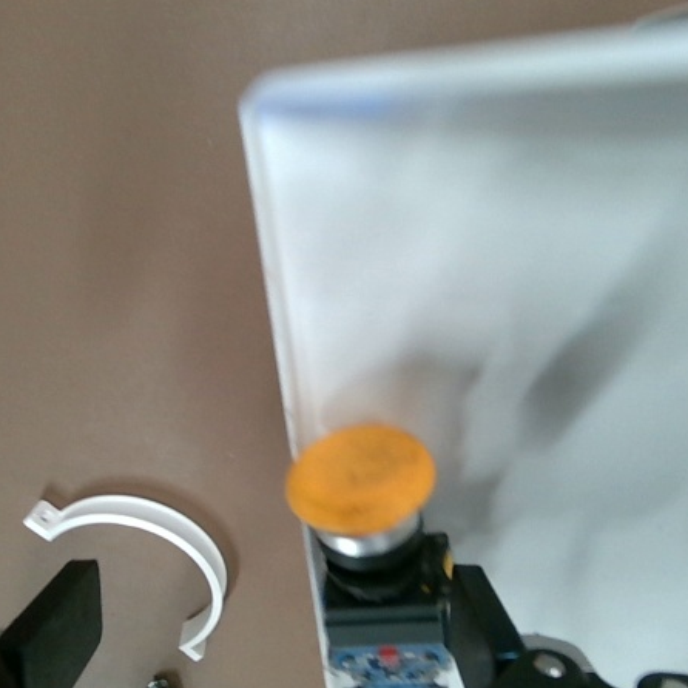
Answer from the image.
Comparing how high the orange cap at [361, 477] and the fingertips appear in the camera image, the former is higher.
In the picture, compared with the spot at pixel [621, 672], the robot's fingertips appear higher.
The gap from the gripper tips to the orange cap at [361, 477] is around 38 mm.
